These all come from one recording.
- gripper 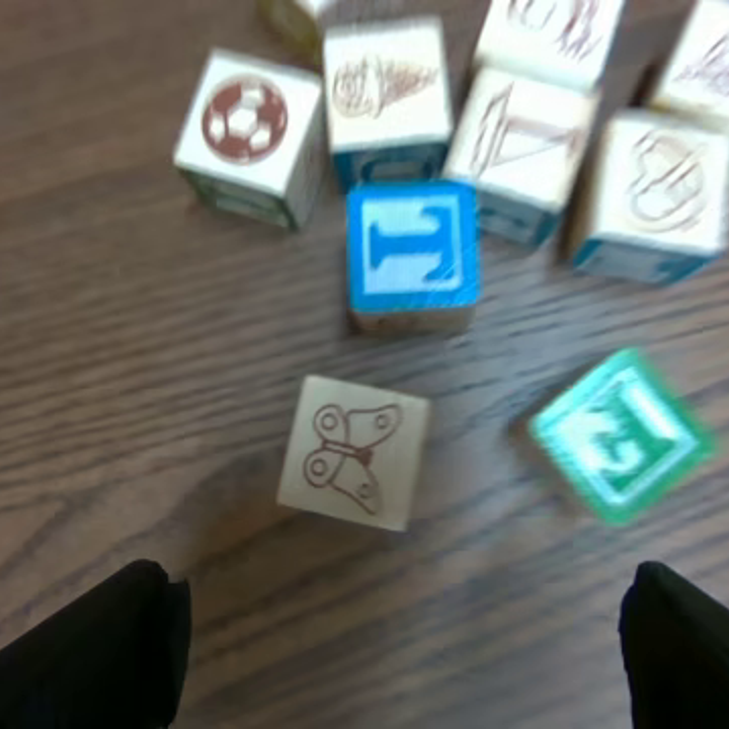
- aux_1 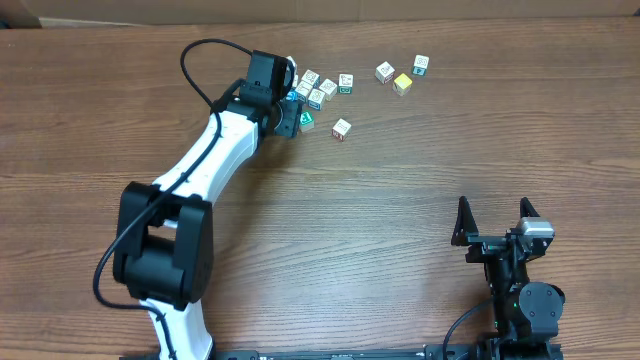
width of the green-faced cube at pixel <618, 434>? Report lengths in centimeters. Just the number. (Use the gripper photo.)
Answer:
3.1
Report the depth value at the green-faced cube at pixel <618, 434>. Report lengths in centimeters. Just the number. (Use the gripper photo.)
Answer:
14.5
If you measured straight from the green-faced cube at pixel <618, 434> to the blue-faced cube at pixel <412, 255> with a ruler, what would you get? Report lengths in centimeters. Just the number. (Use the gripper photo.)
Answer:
6.1
